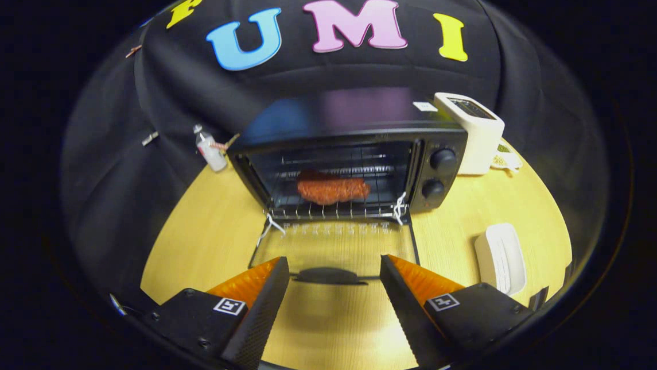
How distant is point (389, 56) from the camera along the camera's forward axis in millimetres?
522

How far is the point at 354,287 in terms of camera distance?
0.238m

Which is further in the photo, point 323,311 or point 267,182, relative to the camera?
point 267,182

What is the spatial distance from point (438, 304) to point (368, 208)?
23.0cm

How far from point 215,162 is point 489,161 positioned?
766 mm

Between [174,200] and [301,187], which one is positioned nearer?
[301,187]

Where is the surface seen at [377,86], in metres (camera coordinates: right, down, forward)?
(0.189, -0.441, 0.623)

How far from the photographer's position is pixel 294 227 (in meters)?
0.345

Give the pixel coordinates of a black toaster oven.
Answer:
(354,160)

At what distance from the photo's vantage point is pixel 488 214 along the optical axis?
260 millimetres

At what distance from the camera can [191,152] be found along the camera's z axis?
0.717 m

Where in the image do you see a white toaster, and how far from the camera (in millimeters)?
(472, 131), 271 millimeters

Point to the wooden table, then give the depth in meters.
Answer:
[205, 234], 0.374 meters

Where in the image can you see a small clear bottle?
(209, 148)

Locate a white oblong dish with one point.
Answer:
[501,257]

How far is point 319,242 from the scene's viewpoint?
1.021 ft

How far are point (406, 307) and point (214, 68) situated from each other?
93.0 cm

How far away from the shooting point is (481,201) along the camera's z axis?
285 millimetres

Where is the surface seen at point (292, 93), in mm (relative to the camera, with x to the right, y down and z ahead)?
(-145, -414, 657)

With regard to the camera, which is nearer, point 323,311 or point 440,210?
point 323,311

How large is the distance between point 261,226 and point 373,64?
0.717 meters

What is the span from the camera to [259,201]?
32.4cm
